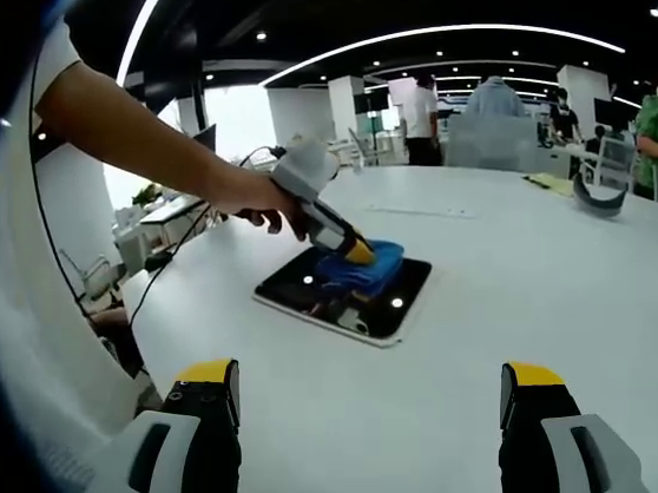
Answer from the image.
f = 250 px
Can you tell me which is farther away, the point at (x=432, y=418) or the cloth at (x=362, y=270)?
The cloth at (x=362, y=270).
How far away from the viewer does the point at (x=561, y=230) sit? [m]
0.334 m.
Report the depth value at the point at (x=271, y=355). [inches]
9.8 in.
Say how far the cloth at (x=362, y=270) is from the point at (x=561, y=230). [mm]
424 mm.
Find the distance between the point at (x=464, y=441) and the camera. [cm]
11.9 cm.
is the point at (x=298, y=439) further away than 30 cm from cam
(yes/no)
No.
